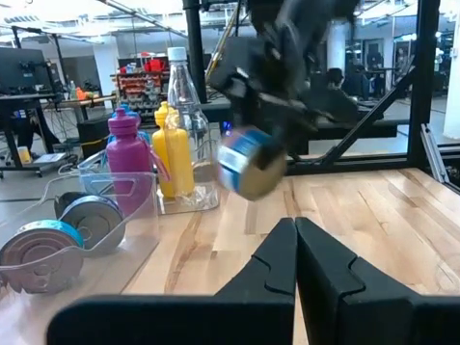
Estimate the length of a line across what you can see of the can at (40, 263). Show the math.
True span: about 8.8 cm
Edge pixels: (40, 221), (40, 292)
Apparent span = 292 - 221 = 71 px
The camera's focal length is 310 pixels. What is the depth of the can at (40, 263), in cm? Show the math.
Depth = focal length * true span / apparent span = 310 * 8.8 / 71 = 38.4 cm
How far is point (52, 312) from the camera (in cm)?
35.3
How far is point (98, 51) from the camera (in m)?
4.749
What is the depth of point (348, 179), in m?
0.712
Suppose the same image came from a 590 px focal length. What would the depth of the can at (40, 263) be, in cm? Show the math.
Depth = focal length * true span / apparent span = 590 * 8.8 / 71 = 73.1 cm
